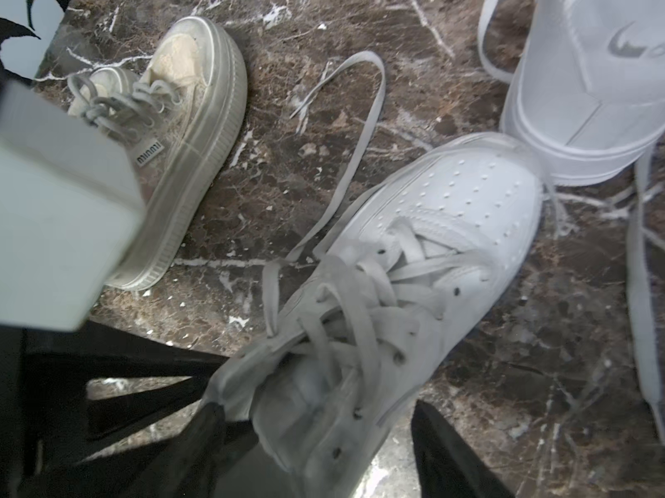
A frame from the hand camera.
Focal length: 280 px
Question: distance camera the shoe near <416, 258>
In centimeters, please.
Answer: Looks like 13.5 cm.

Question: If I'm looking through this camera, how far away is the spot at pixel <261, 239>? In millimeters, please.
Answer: 241 mm or so.

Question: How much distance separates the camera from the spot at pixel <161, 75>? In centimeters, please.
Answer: 24.8 cm, roughly.

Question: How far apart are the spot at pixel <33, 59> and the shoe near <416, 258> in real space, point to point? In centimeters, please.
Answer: It's about 67.0 cm.

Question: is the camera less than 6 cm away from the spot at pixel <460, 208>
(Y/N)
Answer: N

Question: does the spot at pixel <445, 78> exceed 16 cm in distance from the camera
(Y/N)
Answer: Y

